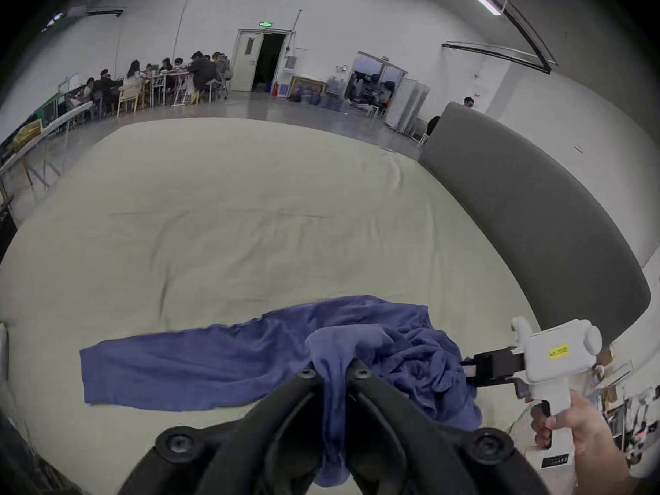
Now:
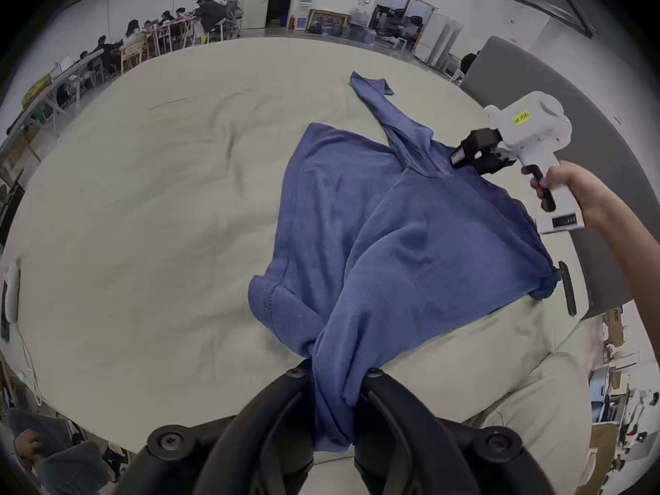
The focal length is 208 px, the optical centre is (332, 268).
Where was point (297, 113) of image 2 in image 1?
[224, 250]
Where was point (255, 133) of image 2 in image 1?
[184, 280]
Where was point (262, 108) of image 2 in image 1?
[195, 242]
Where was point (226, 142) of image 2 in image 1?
[161, 288]
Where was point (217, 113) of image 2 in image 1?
[158, 244]
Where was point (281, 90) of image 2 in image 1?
[217, 214]
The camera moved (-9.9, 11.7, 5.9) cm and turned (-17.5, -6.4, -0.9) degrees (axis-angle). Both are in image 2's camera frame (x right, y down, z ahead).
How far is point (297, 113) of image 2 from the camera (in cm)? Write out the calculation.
In image 1: (224, 250)
Lens distortion: too large to triangulate
Depth ≈ 28.3 cm
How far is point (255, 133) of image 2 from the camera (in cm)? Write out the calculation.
In image 1: (184, 280)
Lens distortion: too large to triangulate
Depth ≈ 24.6 cm
